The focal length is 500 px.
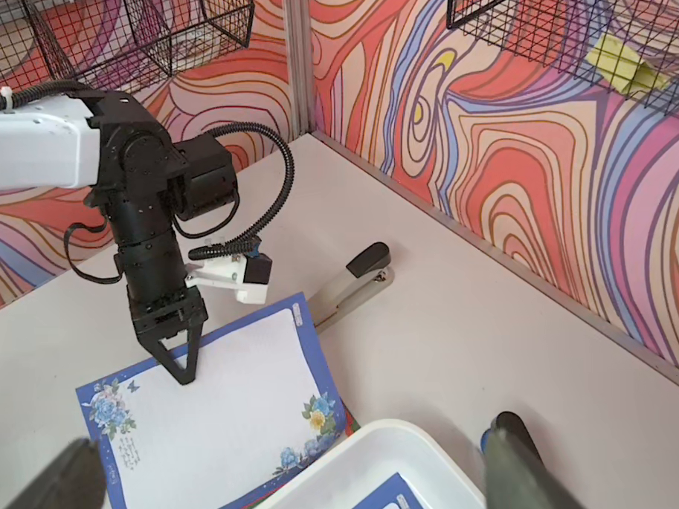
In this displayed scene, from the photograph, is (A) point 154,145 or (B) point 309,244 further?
(B) point 309,244

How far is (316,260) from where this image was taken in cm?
77.2

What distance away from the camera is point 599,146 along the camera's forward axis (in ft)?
2.029

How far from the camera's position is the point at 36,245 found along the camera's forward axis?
76.6 centimetres

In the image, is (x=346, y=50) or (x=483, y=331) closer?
(x=483, y=331)

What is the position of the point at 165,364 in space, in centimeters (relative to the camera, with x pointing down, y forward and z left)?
(10.1, 51.0, 17.8)

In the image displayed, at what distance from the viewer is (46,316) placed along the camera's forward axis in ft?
2.325

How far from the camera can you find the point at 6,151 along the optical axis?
0.344m

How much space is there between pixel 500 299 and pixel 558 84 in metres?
0.277

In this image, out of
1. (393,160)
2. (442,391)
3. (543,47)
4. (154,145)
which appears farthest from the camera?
(393,160)

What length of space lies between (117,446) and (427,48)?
63.0cm

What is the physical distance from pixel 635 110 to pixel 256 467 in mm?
555

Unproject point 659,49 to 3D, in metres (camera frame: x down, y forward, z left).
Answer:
(-0.191, 0.497, -0.312)

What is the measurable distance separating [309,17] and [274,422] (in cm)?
63.9

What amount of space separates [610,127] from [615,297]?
0.726 ft

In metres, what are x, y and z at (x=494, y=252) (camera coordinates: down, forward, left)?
(-0.009, 0.796, -0.232)

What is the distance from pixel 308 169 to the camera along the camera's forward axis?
2.993 feet

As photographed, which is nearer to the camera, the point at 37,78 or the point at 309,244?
the point at 37,78

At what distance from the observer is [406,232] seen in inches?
31.87

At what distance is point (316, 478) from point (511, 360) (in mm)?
293

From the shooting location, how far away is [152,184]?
1.419ft

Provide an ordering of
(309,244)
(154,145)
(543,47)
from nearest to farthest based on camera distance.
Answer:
(154,145) → (543,47) → (309,244)

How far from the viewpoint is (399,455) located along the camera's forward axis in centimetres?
55.9
